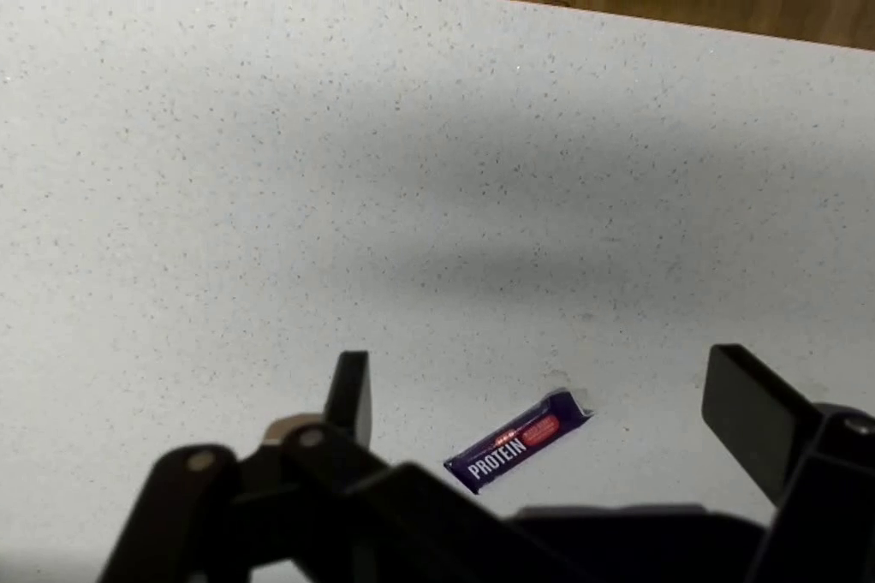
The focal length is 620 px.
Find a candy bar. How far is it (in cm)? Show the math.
Position in the image: (556, 416)
Edges: (458, 479), (575, 402)
Span in the image = sqrt((575 - 458)^2 + (479 - 402)^2) = 140 px
True span ≈ 13.4 cm
Distance = focal length * true span / span in the image = 620 * 13.4 / 140 = 59.3 cm
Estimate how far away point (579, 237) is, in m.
0.497
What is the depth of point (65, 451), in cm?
56.9
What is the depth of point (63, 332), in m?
0.512
